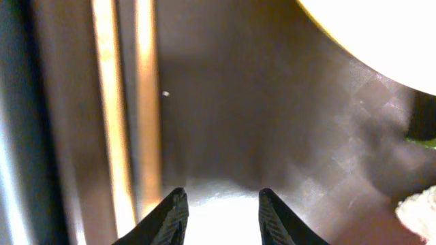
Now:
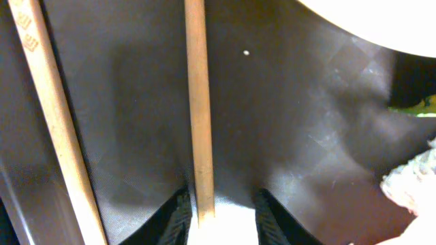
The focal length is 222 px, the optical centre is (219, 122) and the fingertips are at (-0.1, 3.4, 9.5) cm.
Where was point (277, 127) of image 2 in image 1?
[304, 147]
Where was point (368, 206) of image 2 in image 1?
[382, 229]
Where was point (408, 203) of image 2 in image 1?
[421, 230]
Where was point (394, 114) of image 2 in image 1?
[412, 145]
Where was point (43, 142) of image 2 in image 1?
[99, 135]
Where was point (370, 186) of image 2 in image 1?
[386, 210]
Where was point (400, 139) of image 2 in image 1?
[416, 169]
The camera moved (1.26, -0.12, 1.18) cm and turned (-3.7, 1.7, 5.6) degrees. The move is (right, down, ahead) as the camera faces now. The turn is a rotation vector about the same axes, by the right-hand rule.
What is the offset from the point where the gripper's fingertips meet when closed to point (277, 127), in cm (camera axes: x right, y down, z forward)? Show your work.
Same point in image 1: (304, 147)
Lens distortion: small
With the camera's turn undone = (304, 147) rotated by (3.7, -1.7, -5.6) degrees = (298, 124)
Parallax in x = 298 - 277 = 21 px
Pixels from centre = 298 - 219 = 79 px
Depth = (focal length × move right - pixels from centre × move ahead) / parallax = (222 × 1.26 - 79 × 1.18) / 21 = (279.72 - 93.22) / 21 = 186.5 / 21 = 8.9 cm
Right of the camera = (x - centre x) × depth / focal length = (277 - 219) × 8.9 / 222 = 2.3 cm
Down from the camera = (y - centre y) × depth / focal length = (127 - 122) × 8.9 / 222 = 0.2 cm
From the fingertips = (right, down, depth) - fingertips = (2.3, 0.2, 8.9) - (-0.1, 3.4, 9.5) = (2.4, -3.2, -0.6) cm
Between the fingers? no
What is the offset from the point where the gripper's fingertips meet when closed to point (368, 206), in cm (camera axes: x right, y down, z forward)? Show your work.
Same point in image 1: (382, 229)
Lens distortion: small
With the camera's turn undone = (382, 229) rotated by (3.7, -1.7, -5.6) degrees = (377, 195)
Parallax in y = 195 - 206 = -11 px
Pixels from centre = 195 - 122 = 73 px
Depth = (focal length × move down - pixels from centre × move ahead) / parallax = (222 × (-0.12) - 73 × 1.18) / (-11) = (-26.64 - 86.14) / (-11) = -112.78 / (-11) = 10.3 cm
Right of the camera = (x - centre x) × depth / focal length = (368 - 219) × 10.3 / 222 = 6.9 cm
Down from the camera = (y - centre y) × depth / focal length = (206 - 122) × 10.3 / 222 = 3.9 cm
From the fingertips = (right, down, depth) - fingertips = (6.9, 3.9, 10.3) - (-0.1, 3.4, 9.5) = (7.0, 0.5, 0.8) cm
Between the fingers? no
